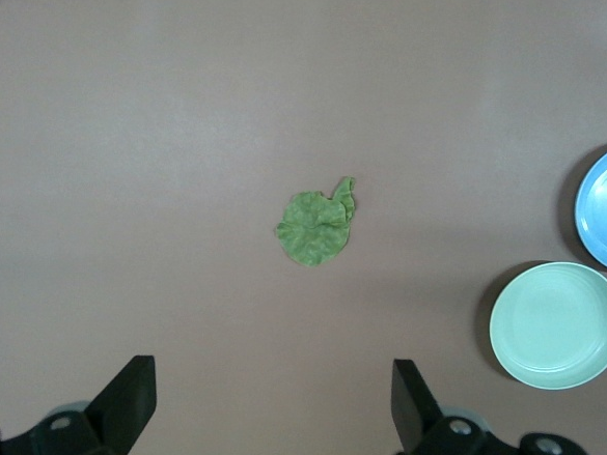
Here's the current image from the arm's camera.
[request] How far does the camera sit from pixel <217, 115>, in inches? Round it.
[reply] It's about 24 inches away.
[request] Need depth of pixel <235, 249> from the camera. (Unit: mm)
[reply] Depth: 626 millimetres.
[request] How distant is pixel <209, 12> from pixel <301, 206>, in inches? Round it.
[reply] Around 13 inches, point to point.
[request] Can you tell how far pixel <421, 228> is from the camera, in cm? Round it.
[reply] 61 centimetres or so.
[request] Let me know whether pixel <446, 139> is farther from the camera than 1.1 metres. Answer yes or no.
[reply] no
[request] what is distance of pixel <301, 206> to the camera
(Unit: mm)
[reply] Roughly 611 millimetres.
